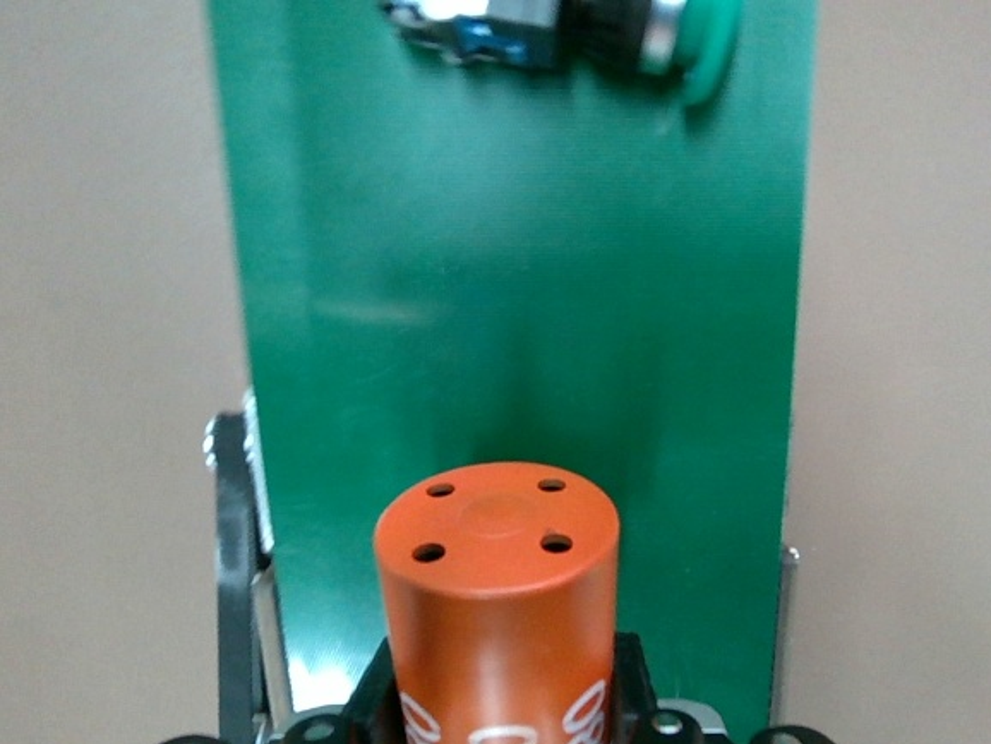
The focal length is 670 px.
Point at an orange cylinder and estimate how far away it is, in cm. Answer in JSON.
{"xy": [498, 552], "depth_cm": 11.6}
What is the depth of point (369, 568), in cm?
19.1
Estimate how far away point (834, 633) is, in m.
0.289
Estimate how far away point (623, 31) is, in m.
0.144
